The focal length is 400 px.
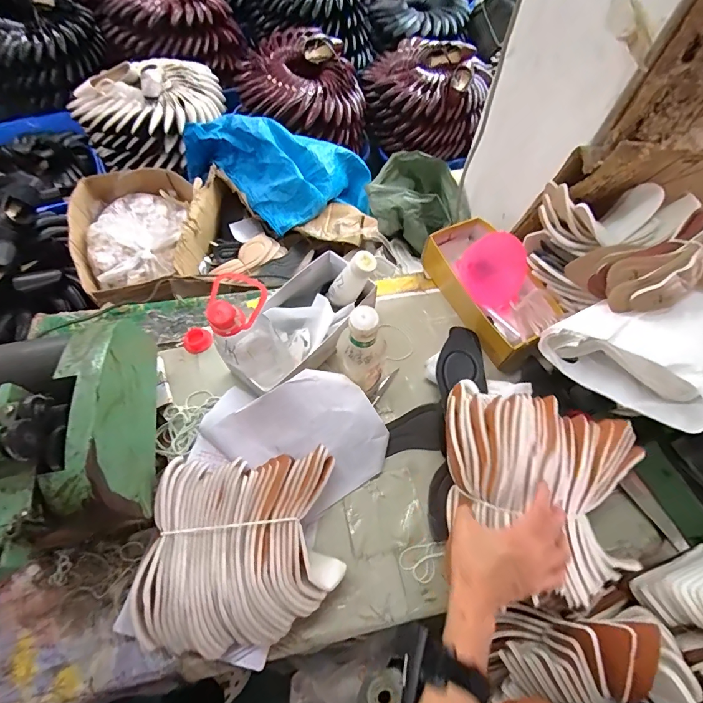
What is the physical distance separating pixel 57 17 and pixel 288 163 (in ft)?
4.632

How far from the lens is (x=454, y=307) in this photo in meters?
0.803

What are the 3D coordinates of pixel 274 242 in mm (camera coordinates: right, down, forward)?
(-251, -355, 1302)

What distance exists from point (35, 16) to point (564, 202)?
2.254 meters

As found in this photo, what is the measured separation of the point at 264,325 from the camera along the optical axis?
649 mm

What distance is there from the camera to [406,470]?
2.173 ft

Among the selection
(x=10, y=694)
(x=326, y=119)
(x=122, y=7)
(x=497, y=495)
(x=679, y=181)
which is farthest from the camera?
(x=122, y=7)

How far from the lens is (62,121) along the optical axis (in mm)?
1759

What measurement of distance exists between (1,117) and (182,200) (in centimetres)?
118.4

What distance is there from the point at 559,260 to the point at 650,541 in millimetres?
470

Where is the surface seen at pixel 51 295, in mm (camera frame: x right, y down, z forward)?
(-948, -178, 1260)

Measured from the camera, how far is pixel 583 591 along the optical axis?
18.00 inches

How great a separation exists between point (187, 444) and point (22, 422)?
0.265 meters

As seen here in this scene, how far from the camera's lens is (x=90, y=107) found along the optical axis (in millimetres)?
1455

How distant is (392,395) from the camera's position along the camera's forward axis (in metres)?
0.722

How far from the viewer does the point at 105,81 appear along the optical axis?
1.491 metres

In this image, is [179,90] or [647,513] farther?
[179,90]

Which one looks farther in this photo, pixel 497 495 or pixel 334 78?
pixel 334 78

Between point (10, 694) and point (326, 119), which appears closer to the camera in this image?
point (10, 694)

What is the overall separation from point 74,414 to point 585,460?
607mm

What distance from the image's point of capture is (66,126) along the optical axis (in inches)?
69.93

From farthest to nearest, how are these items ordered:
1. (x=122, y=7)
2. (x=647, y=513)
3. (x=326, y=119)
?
(x=122, y=7)
(x=326, y=119)
(x=647, y=513)

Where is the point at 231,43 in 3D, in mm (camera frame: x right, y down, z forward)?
(-543, -1392, 1805)
